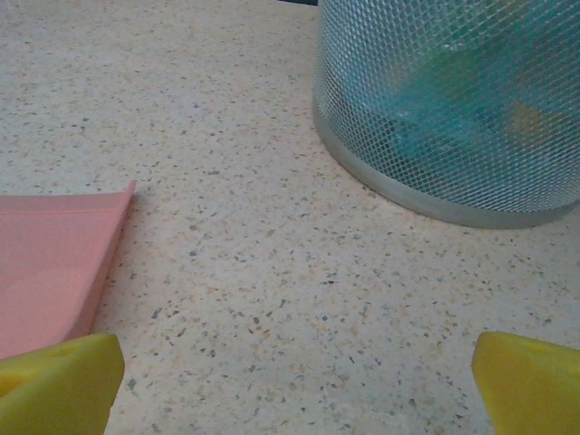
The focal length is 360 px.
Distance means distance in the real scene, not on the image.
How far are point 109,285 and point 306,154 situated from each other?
145mm

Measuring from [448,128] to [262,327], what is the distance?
136 mm

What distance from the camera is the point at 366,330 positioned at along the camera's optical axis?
0.170 meters

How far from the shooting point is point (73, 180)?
0.216 meters

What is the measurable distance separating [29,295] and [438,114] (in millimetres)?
221

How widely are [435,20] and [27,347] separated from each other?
0.744ft

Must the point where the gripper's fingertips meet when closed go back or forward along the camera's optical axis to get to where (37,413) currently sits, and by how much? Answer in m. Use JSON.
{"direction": "back", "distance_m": 0.027}

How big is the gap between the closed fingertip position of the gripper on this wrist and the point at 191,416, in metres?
0.079

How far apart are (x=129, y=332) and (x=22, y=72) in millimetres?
252

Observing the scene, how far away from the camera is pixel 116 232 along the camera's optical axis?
18.9 cm

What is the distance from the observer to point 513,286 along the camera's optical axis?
0.626 feet

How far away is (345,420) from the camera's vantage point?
146mm

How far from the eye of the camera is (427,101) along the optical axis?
17.8 centimetres

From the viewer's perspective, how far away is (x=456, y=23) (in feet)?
0.473

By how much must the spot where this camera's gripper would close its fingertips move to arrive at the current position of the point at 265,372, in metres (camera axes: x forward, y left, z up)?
(0.063, 0.013, -0.032)

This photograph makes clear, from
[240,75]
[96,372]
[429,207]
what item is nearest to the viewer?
[96,372]

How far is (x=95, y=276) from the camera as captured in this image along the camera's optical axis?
169mm

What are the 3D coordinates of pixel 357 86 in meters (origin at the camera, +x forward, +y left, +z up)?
(0.208, -0.039, 0.079)

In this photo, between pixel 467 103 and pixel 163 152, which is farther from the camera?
pixel 163 152

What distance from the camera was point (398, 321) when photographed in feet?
0.572

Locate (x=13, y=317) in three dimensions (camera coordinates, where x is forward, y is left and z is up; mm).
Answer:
(163, 129, -45)

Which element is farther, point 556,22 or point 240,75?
point 240,75

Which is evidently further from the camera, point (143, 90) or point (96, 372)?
point (143, 90)

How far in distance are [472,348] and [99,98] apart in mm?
297

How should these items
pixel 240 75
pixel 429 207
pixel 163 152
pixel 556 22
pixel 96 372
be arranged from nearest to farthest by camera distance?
pixel 96 372
pixel 556 22
pixel 429 207
pixel 163 152
pixel 240 75

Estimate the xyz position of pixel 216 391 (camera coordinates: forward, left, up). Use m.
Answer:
(0.149, 0.032, -0.072)

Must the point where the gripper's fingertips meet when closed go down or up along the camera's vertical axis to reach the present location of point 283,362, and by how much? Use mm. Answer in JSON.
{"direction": "down", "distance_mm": 29}
